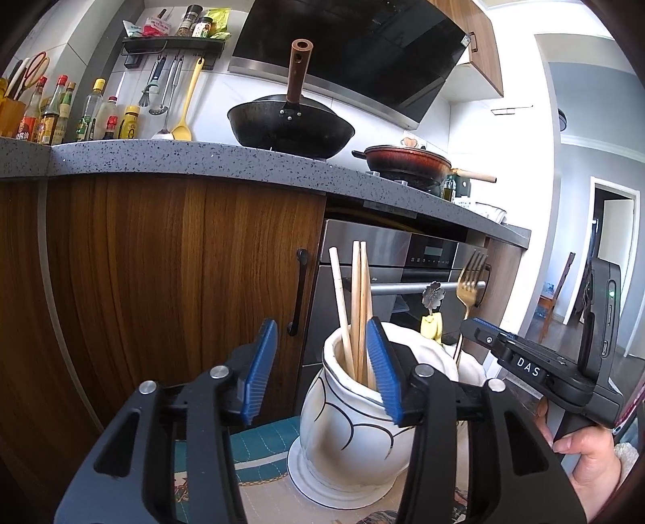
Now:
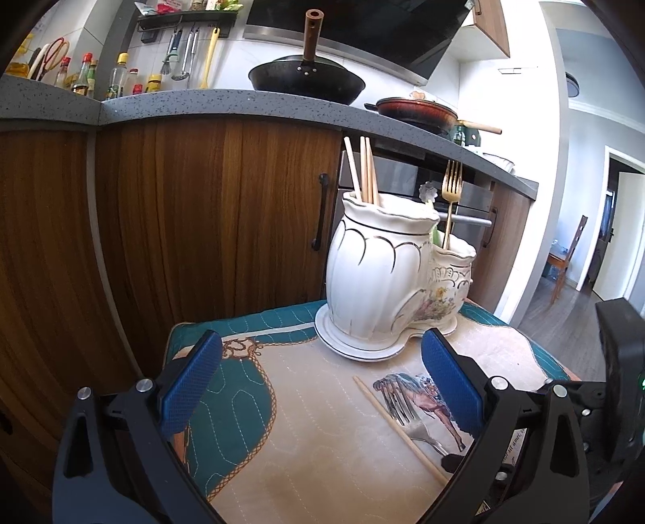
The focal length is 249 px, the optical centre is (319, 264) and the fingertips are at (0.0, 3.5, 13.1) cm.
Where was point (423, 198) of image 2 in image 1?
[428, 304]
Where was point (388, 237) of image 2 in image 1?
[385, 425]
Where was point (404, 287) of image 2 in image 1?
[399, 465]
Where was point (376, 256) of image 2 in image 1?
[366, 443]
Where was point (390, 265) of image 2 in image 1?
[385, 452]
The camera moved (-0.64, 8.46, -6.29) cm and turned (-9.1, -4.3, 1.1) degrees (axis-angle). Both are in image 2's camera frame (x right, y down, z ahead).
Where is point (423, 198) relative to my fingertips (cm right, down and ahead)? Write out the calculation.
Same point in image 1: (428, 304)
Lens distortion: too large to triangulate
Depth: about 28.8 cm
Right of the camera: about 13.2 cm
Down from the camera: about -8.4 cm
From the fingertips = (right, down, depth) - fingertips = (13.2, -8.4, 28.8) - (0.0, 3.5, 13.1) = (13.2, -11.9, 15.7) cm
Between the fingers? no
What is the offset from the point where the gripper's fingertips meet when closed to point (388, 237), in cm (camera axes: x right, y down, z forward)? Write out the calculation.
Same point in image 1: (385, 425)
Lens distortion: too large to triangulate
Depth: about 17.6 cm
Right of the camera: about 5.1 cm
Down from the camera: about -2.0 cm
From the fingertips = (right, down, depth) - fingertips = (5.1, -2.0, 17.6) - (0.0, 3.5, 13.1) = (5.1, -5.5, 4.5) cm
Between the fingers? no
